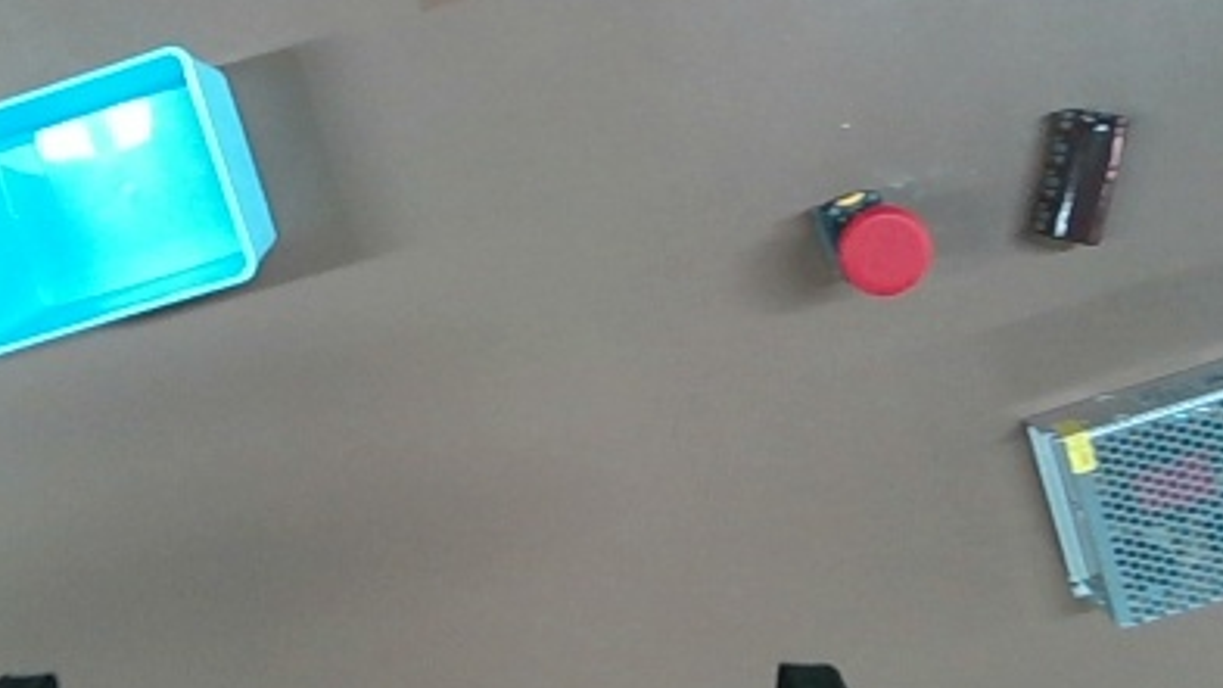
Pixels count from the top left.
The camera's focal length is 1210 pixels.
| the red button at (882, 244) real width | 1.6 inches. |
